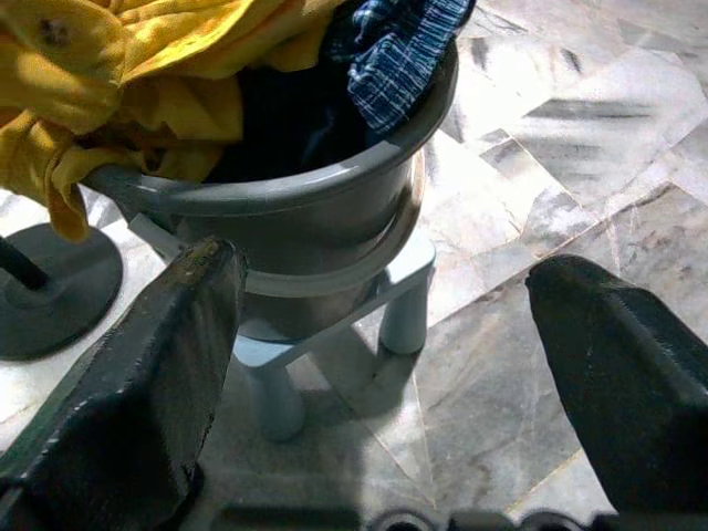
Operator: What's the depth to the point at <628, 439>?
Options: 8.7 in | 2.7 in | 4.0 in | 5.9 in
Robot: 2.7 in
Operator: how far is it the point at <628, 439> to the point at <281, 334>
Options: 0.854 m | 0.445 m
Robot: 0.445 m
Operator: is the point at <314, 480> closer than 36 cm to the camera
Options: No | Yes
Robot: No
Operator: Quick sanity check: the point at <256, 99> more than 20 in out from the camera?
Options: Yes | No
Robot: No
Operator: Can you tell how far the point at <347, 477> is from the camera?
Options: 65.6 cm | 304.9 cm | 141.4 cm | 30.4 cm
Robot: 65.6 cm
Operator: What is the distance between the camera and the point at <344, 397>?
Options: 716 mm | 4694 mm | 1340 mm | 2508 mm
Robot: 716 mm
